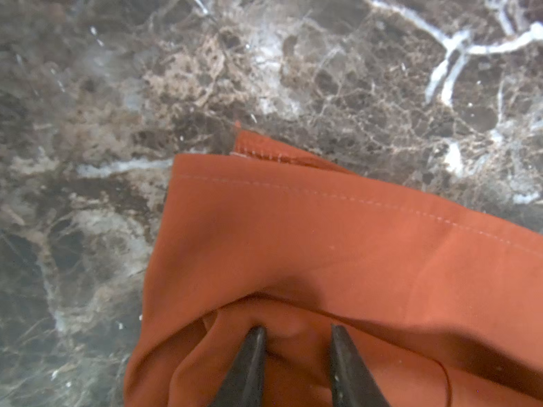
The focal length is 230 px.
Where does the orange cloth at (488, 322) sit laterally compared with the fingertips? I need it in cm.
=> right: 8.8 cm
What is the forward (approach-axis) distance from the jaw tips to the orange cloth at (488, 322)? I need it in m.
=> roughly 0.011 m
